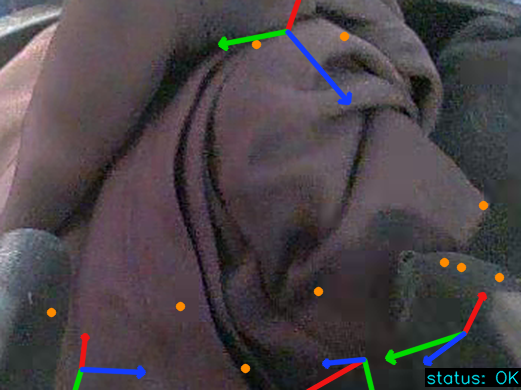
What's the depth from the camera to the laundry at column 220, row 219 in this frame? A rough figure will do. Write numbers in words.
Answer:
Twelve centimetres.
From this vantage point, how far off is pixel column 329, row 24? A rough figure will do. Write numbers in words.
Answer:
Fourteen centimetres.
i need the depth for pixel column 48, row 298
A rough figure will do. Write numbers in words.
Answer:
Eight centimetres.
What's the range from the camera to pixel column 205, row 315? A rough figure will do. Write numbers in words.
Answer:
Twelve centimetres.
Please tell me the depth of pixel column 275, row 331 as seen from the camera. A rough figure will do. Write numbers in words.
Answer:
Twelve centimetres.
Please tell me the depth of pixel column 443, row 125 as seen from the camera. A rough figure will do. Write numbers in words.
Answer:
Sixteen centimetres.
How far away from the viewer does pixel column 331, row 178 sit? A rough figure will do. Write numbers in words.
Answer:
Eleven centimetres.
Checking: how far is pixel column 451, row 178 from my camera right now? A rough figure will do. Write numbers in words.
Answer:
Twelve centimetres.
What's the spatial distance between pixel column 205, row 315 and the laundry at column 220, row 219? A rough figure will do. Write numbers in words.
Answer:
Two centimetres.
